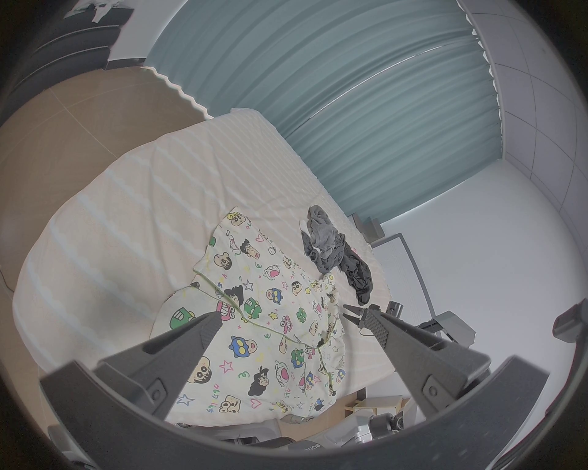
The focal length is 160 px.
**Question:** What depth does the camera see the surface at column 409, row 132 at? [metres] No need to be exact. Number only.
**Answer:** 1.15

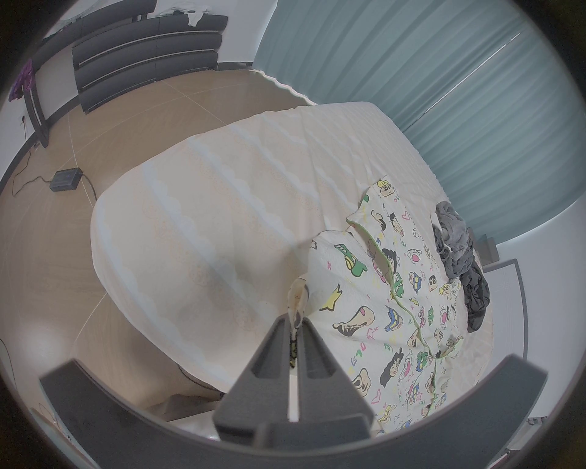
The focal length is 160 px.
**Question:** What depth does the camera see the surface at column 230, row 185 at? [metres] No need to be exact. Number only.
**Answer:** 0.18

